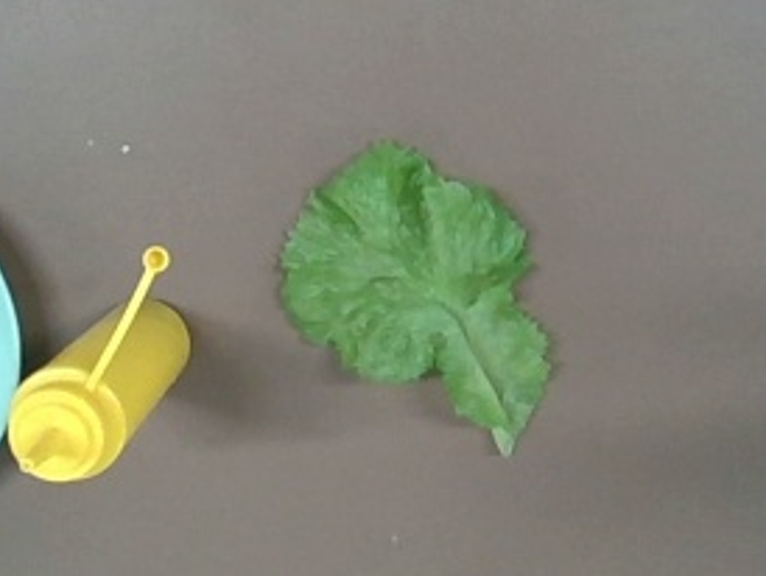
Which direction, right or left as seen in the image, should the yellow squeeze bottle at <85, 404> be nudged to get it closer to the lettuce leaf?
[a] left
[b] right

b

Is it true or false that the lettuce leaf lies on the side of the yellow squeeze bottle at <85, 404> opposite the left?
[a] false
[b] true

b

